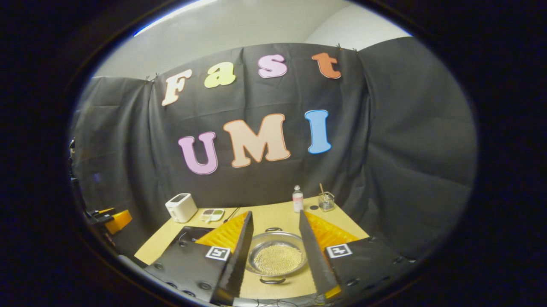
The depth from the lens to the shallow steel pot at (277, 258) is 40 cm.
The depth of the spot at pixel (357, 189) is 88 cm.
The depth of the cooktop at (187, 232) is 51 cm.
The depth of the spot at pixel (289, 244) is 46 cm.
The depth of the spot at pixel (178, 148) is 78 cm.
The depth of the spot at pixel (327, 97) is 76 cm.
